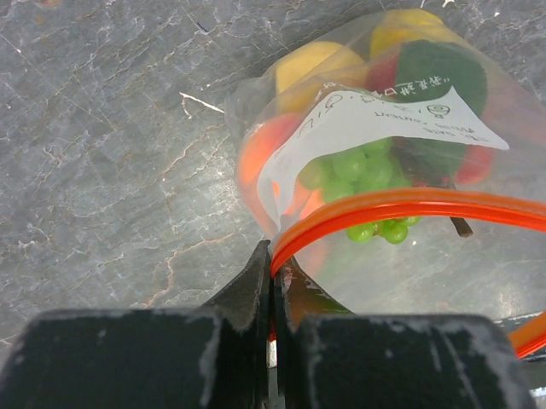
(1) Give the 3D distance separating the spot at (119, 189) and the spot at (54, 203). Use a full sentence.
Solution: The distance separating the spot at (119, 189) and the spot at (54, 203) is roughly 73 mm.
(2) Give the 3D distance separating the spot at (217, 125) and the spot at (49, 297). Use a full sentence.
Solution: The distance separating the spot at (217, 125) and the spot at (49, 297) is roughly 281 mm.
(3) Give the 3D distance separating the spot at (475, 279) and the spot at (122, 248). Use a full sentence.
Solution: The distance separating the spot at (475, 279) and the spot at (122, 248) is roughly 394 mm.
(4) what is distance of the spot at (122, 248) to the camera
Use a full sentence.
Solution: From where the picture was taken, the spot at (122, 248) is about 359 mm away.
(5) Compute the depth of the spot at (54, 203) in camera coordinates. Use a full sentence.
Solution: Measured from the camera, the spot at (54, 203) is 344 mm away.
